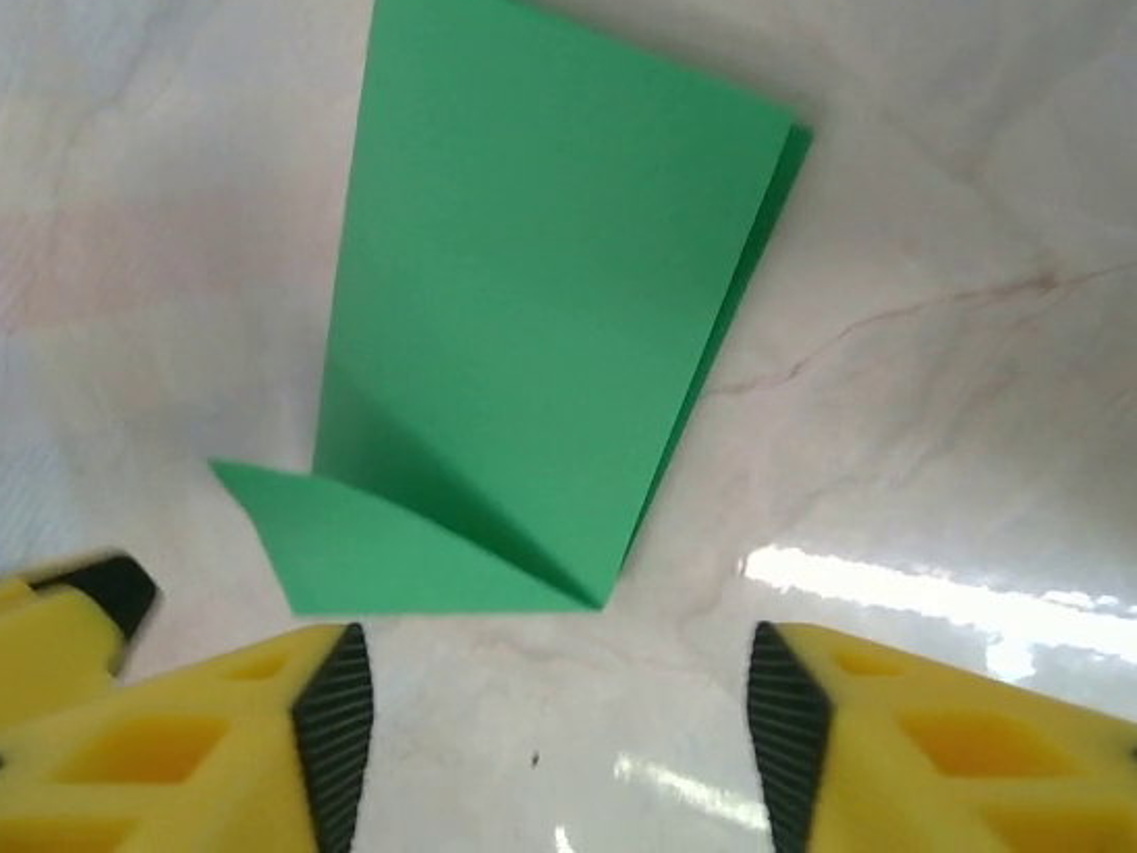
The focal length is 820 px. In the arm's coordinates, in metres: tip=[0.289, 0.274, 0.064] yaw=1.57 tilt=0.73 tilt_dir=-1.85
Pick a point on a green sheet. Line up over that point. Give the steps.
Green sheet: pixel (567, 194)
Going straight down, the gripper lands at: (777, 500)
Error right in the picture: about -0.042 m
Error up in the picture: about 0.048 m
Picture right, in the arm's axes = (cos(yaw), sin(yaw)) = (cos(1.57), sin(1.57)) = (0.001, 1.000)
Picture up, in the arm's axes = (-sin(yaw), cos(yaw)) = (-1.000, 0.001)
Move = error right * picture right + error up * picture up = -0.042 * (0.001, 1.000) + 0.048 * (-1.000, 0.001) = (-0.048, -0.042) m
Target = tip + move = (0.289, 0.274) + (-0.048, -0.042) = (0.241, 0.232) m
Length of the move = sqrt((-0.048)^2 + (-0.042)^2) = 0.064 m
Lined up before moving (within 0.02 m)? 0.064 >= 0.02, so no
